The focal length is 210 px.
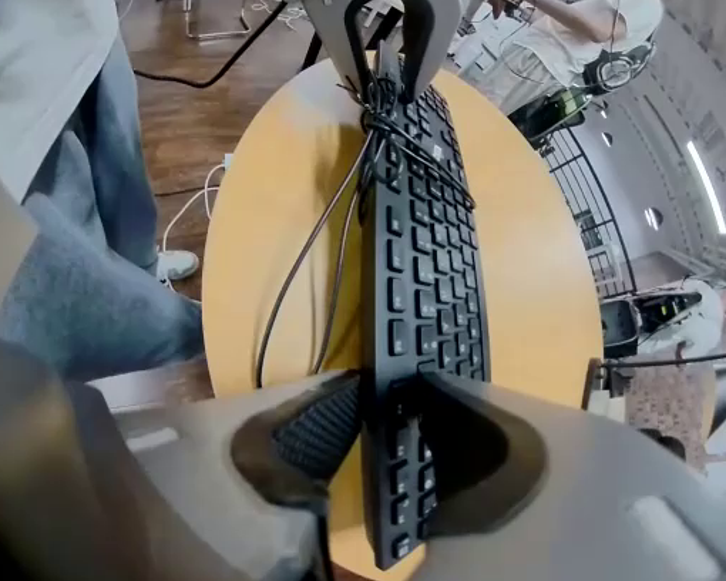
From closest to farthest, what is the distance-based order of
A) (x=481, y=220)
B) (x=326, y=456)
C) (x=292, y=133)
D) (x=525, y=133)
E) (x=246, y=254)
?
(x=326, y=456) < (x=246, y=254) < (x=292, y=133) < (x=481, y=220) < (x=525, y=133)

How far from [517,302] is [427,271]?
0.178m

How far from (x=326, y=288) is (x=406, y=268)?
0.157ft

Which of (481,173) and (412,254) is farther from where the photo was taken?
(481,173)

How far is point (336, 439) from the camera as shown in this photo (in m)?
0.083

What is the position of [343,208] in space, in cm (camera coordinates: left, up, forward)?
(1.4, 5.6, 14.1)

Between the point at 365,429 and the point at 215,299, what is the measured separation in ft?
0.326

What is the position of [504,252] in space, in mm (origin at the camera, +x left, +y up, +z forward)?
(-172, 44, 225)

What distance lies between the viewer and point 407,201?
12.2 centimetres

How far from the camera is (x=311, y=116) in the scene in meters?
0.140

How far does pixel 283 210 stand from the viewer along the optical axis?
4.84 inches

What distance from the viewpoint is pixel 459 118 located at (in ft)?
0.849

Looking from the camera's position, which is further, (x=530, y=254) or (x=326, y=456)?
(x=530, y=254)

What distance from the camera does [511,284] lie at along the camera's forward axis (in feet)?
0.721

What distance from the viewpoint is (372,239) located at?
113mm

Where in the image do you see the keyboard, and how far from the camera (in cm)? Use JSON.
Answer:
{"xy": [426, 274], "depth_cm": 11.8}

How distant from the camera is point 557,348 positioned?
0.847 feet

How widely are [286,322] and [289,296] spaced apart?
0.014 meters
